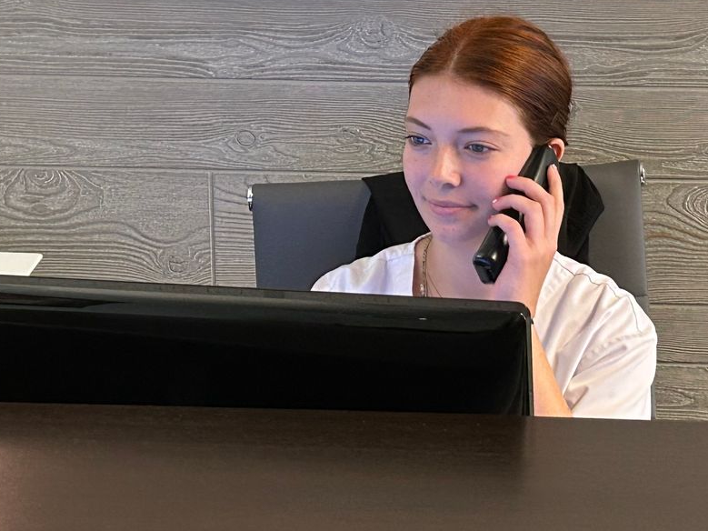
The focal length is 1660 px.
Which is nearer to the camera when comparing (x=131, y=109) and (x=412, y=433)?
(x=412, y=433)

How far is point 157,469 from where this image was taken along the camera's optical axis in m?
0.92

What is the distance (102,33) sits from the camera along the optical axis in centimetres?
283

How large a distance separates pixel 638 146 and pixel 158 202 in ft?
2.68

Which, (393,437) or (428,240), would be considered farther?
(428,240)

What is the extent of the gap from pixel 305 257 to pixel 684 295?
78cm

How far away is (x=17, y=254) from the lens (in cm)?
281

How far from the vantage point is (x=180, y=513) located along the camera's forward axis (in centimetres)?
85

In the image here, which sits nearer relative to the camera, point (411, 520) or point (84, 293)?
point (411, 520)

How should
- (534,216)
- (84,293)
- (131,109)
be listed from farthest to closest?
(131,109) > (534,216) > (84,293)

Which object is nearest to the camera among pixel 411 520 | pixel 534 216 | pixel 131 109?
pixel 411 520

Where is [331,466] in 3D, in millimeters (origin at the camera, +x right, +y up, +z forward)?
(-12, -110, 920)

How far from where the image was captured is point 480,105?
1964 millimetres

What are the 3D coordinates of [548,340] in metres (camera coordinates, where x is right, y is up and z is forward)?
(0.23, -0.09, 1.96)

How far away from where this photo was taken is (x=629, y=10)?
2682mm

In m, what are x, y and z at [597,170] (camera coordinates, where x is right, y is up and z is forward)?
(0.34, 0.13, 2.30)

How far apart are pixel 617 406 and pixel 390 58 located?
1.05 metres

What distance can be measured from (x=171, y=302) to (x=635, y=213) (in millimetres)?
1388

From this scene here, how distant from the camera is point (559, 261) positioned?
2053 mm

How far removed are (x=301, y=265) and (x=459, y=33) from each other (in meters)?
0.44

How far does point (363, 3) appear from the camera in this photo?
9.02 feet

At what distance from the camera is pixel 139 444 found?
3.17 feet

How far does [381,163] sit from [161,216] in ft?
1.27
